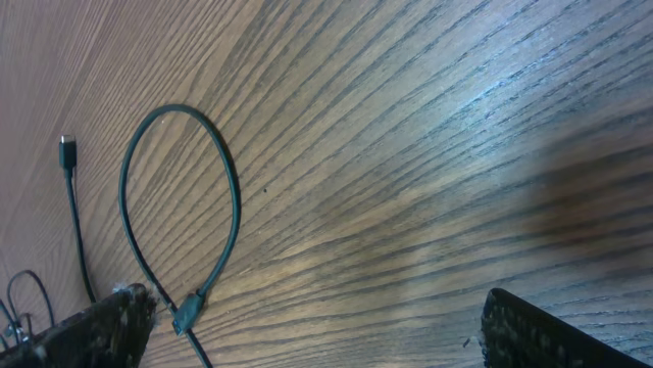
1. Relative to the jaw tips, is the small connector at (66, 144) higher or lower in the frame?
higher
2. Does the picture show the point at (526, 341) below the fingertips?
yes
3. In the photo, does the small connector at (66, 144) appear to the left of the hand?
yes
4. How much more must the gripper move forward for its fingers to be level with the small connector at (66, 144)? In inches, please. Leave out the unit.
8.6
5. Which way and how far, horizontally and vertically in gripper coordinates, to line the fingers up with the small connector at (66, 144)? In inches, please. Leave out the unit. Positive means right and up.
(-9.5, -0.9)
